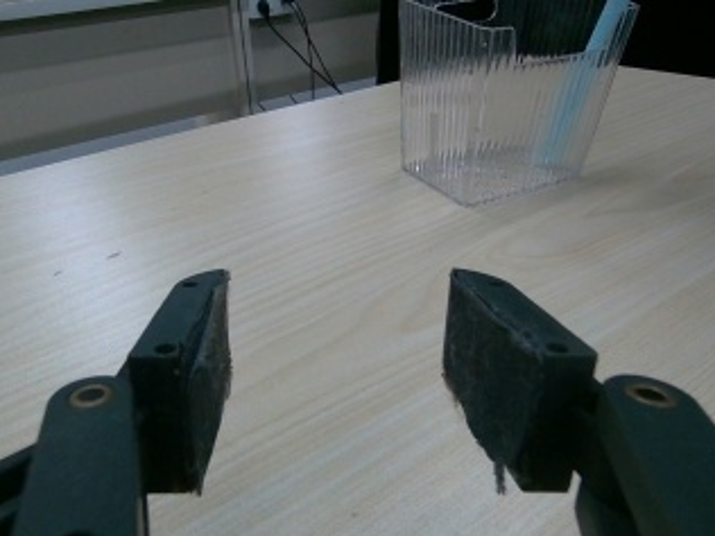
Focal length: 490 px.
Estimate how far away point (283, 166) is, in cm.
39.1
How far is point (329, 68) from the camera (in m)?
1.637
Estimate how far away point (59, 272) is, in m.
0.280
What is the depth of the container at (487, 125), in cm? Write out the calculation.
True size ≈ 12.3 cm
Edge pixels: (401, 102), (605, 102)
Size in the image = 605 - 401 = 204 px
Distance = focal length × true size / size in the image = 490 × 12.3 / 204 = 29.5 cm
